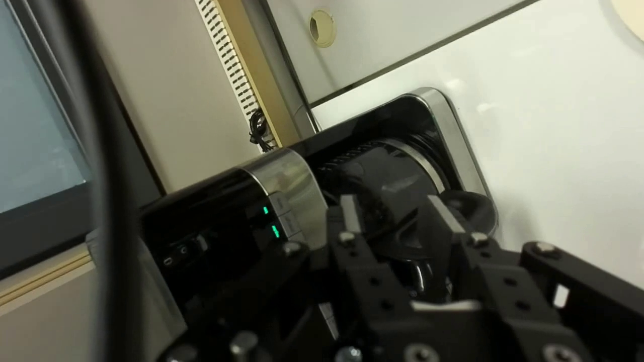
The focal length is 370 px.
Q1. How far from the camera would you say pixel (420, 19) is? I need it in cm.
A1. roughly 46 centimeters

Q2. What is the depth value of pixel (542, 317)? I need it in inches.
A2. roughly 3 inches

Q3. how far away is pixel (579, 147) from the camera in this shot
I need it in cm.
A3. roughly 34 centimeters

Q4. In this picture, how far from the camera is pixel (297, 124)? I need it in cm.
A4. roughly 68 centimeters

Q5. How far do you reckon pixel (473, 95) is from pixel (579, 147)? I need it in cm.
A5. roughly 11 centimeters

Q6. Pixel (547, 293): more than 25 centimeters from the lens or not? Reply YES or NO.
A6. NO

